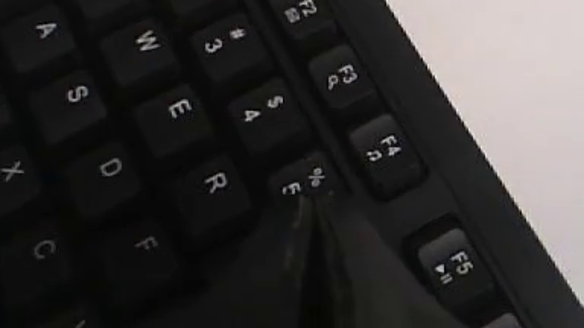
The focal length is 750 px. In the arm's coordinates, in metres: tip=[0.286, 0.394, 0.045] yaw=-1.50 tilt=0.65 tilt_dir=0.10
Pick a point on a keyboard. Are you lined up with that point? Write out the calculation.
Keyboard: pixel (130, 47)
Spot straight below the gripper: (309, 294)
Gap right in the image ≈ -0.043 m
Gap up in the image ≈ 0.055 m
Image right, in the arm's axes = (cos(yaw), sin(yaw)) = (cos(-1.50), sin(-1.50)) = (0.071, -0.997)
Image up, in the arm's axes = (-sin(yaw), cos(yaw)) = (0.997, 0.071)
Move = gap right × image right + gap up × image up = -0.043 × (0.071, -0.997) + 0.055 × (0.997, 0.071) = (0.052, 0.047) m
Goal = tip + move = (0.286, 0.394) + (0.052, 0.047) = (0.338, 0.441) m
Length of the move = √(0.052² + 0.047²) = 0.070 m
Lined up (within 0.02 m)? 0.070 ≥ 0.02, so no
